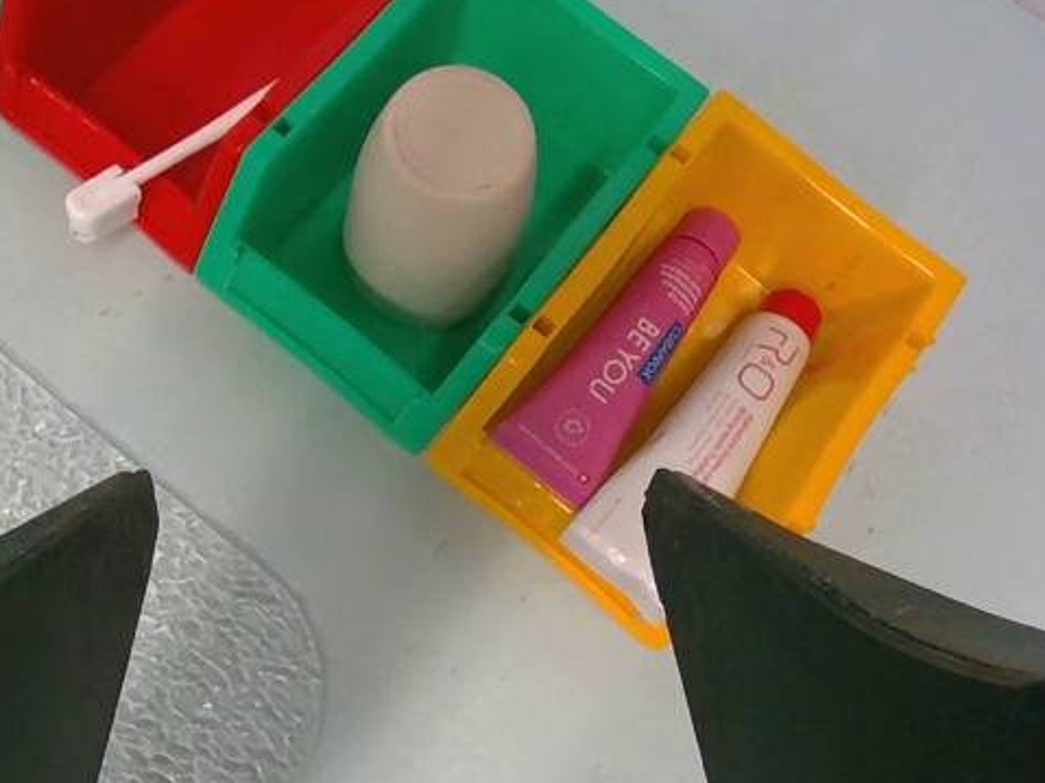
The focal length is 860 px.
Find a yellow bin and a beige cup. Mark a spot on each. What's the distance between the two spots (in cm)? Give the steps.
Yellow bin: pixel (875, 258), depth ≈ 32.9 cm
Beige cup: pixel (439, 193), depth ≈ 28.4 cm
Offset across the image ≈ 17.2 cm
Depth offset = 32.9 − 28.4 = 4.5 cm
Straight-line distance = √(offset across the image² + depth offset²) = √(17.2² + 4.5²) = 17.8 cm
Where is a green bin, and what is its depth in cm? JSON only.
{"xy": [614, 73], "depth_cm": 34.8}
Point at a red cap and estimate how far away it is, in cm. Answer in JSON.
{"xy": [795, 310], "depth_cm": 36.4}
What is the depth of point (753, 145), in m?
0.327
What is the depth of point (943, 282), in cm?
31.6
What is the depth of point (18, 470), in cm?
35.9
